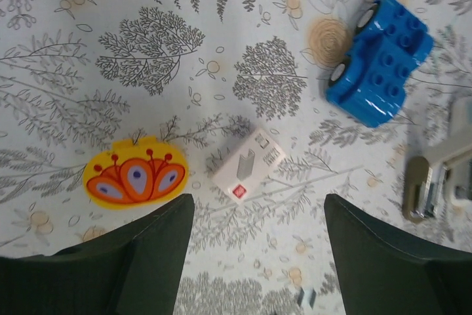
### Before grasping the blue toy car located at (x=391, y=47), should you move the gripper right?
Yes

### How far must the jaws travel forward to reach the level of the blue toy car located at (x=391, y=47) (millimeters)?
Roughly 116 mm ahead of the tips.

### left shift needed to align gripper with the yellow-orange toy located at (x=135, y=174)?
Yes

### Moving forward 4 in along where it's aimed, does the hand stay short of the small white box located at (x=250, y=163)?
No

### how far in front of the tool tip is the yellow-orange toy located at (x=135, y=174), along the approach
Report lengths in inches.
1.0 in forward.

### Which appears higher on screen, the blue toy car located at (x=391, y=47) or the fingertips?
In the image, the blue toy car located at (x=391, y=47) appears higher than the fingertips.

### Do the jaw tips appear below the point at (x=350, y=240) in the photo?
No.

